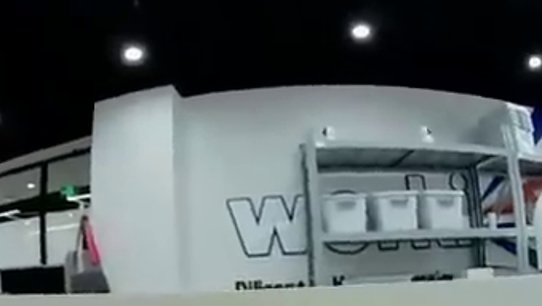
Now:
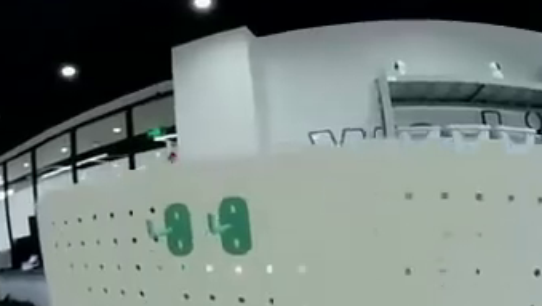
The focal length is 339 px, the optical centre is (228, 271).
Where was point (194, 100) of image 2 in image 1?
[112, 159]
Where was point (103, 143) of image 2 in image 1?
[16, 198]
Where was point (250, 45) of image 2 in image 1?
[175, 105]
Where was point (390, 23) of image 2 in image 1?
[320, 87]
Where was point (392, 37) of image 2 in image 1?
[320, 102]
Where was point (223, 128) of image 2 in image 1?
[139, 193]
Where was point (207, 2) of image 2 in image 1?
[138, 55]
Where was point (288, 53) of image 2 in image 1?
[212, 116]
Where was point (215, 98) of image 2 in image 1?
[133, 159]
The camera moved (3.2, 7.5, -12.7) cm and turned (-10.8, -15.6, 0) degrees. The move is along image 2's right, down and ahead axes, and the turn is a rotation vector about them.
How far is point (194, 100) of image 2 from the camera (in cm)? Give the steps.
Match in image 1: (112, 159)
Lens distortion: too large to triangulate
Depth by eye ≈ 253.4 cm
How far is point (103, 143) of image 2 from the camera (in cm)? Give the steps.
Match in image 1: (16, 198)
Lens distortion: too large to triangulate
Depth by eye ≈ 390.2 cm
